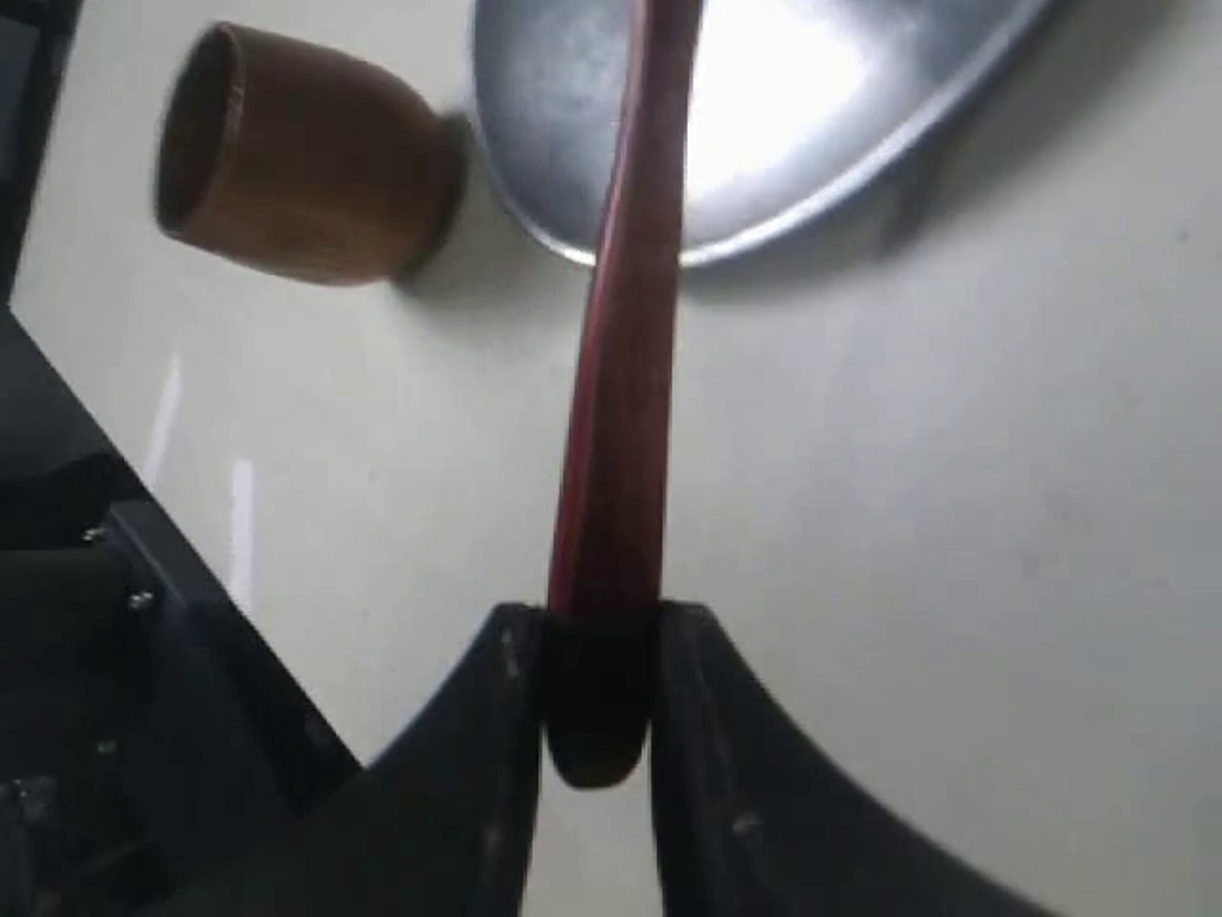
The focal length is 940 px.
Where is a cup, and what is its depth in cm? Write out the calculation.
Pixel: (308, 167)
Edge pixels: (164, 121), (454, 204)
Size in pixels = √((454 − 164)² + (204 − 121)²) = 302 px
Actual size ≈ 9.4 cm
Distance = focal length × actual size / size in pixels = 940 × 9.4 / 302 = 29.3 cm
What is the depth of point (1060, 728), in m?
0.16
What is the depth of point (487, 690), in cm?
9.2
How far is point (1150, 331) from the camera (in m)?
0.16
